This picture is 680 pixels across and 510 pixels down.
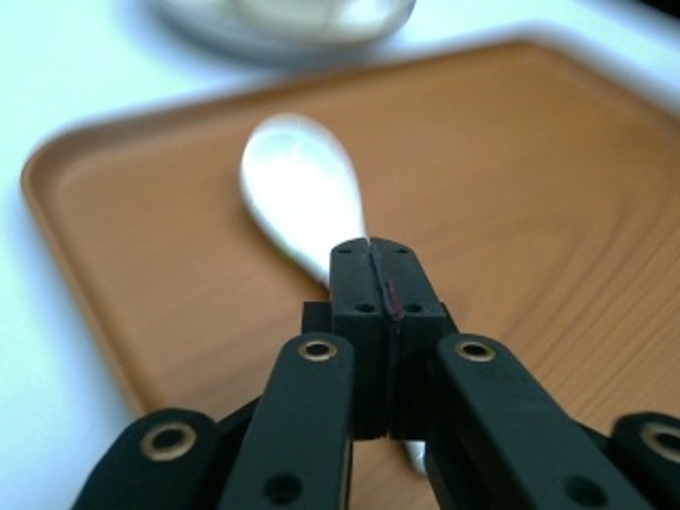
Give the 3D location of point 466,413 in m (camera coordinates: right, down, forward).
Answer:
(0.017, 0.022, 0.064)

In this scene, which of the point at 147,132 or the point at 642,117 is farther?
the point at 642,117

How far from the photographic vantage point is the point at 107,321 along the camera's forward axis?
169 mm

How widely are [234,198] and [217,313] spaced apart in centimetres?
7.3

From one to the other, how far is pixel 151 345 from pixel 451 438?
13.1 centimetres

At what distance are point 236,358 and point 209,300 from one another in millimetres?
29

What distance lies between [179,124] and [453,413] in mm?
242

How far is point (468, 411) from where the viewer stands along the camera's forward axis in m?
0.063

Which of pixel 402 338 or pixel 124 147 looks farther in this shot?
pixel 124 147

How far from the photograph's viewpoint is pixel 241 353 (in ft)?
0.581

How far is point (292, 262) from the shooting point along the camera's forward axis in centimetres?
21.6

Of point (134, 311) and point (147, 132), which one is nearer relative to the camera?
point (134, 311)

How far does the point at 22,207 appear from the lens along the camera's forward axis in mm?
194

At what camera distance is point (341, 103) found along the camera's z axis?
30.4cm

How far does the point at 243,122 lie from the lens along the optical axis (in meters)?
0.280

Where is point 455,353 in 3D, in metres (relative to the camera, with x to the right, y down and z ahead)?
(0.018, 0.016, 0.074)

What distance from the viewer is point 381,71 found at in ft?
1.065

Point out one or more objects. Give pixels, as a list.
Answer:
- spoon (304, 192)
